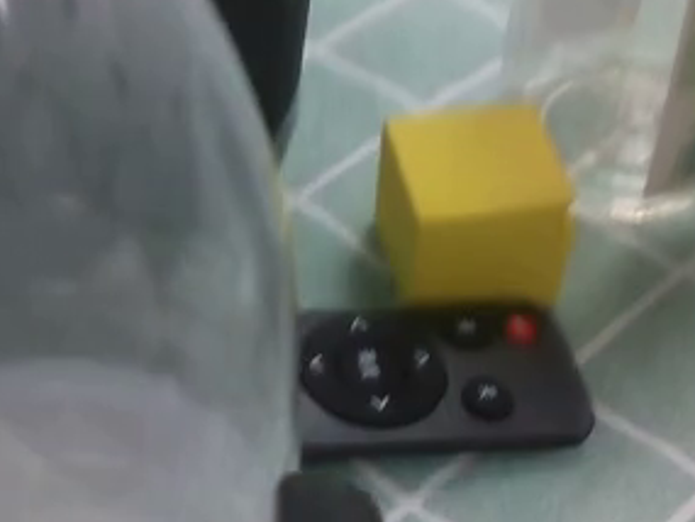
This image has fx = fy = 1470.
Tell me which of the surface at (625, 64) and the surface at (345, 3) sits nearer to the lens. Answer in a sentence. Of the surface at (625, 64) and the surface at (345, 3), nearest the camera position is the surface at (625, 64).
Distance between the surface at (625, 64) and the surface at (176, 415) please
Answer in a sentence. The vector from the surface at (625, 64) to the surface at (176, 415) has a length of 23.0 centimeters.
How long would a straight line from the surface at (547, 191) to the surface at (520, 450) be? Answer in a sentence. The distance separating the surface at (547, 191) and the surface at (520, 450) is roughly 5.8 centimeters.
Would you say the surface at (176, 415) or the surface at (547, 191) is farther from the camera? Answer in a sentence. Of the surface at (176, 415) and the surface at (547, 191), the camera is farther from the surface at (547, 191).
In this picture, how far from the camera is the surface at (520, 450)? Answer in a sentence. From the look of it, the surface at (520, 450) is 31.9 centimeters from the camera.
